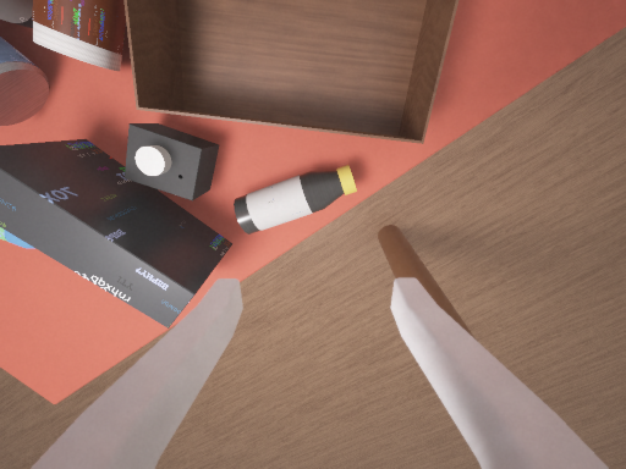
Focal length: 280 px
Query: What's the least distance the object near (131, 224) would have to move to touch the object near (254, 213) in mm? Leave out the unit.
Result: 39
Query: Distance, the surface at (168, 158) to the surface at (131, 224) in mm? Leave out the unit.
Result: 71
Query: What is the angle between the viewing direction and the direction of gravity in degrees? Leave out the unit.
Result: 22
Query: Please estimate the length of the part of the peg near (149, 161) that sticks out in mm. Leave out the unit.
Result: 13
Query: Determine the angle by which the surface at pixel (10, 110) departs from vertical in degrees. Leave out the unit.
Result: 0
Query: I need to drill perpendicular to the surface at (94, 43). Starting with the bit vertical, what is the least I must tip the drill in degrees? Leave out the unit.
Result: 56
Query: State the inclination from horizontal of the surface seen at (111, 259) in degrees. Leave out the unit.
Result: 0
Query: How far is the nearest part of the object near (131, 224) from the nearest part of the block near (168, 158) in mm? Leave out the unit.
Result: 16
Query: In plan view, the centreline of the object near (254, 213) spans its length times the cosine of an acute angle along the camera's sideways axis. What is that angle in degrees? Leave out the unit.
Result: 20
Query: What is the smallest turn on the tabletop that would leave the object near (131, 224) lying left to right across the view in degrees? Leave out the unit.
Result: 39
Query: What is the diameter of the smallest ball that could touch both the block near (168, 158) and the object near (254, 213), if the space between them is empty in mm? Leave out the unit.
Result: 36
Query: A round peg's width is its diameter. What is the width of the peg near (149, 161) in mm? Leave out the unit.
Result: 27
